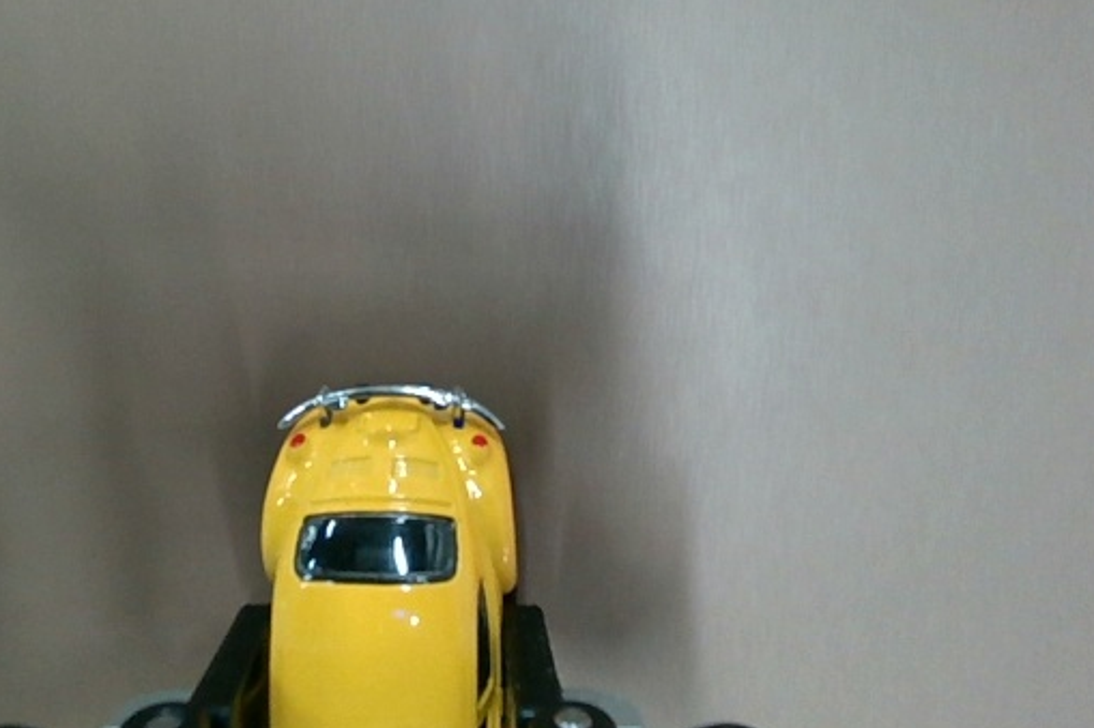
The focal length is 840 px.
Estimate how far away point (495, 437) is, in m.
0.15
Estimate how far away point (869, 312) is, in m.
0.15
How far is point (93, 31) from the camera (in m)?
0.15
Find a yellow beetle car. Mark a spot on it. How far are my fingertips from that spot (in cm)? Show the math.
Where the fingertips would meet: at (388, 650), depth ≈ 16.4 cm
Yellow beetle car: at (387, 518), depth ≈ 13.6 cm
Forward = object depth − fingertip depth = 13.6 − 16.4 = -2.8 cm
Right of the fingertips ≈ 0.2 cm
Down from the fingertips ≈ -3.2 cm
Total distance = √(forward² + right² + down²) = √((-2.8)² + 0.2² + (-3.2)²) = 4.3 cm
